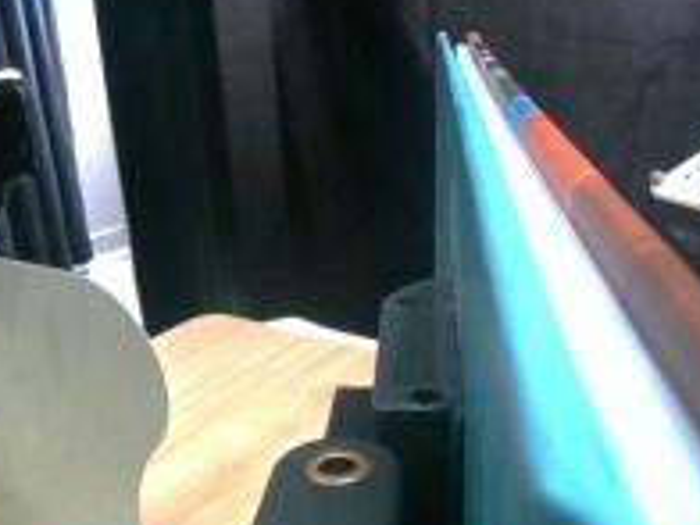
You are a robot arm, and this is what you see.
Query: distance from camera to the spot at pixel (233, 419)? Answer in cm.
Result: 53.4 cm
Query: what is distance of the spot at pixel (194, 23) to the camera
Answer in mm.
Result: 1473 mm
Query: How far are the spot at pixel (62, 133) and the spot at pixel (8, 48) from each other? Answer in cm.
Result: 27.9 cm
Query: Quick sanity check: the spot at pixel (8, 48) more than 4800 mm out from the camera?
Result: no
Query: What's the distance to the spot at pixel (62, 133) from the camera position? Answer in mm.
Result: 2429 mm
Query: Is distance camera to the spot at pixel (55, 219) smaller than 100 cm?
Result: no
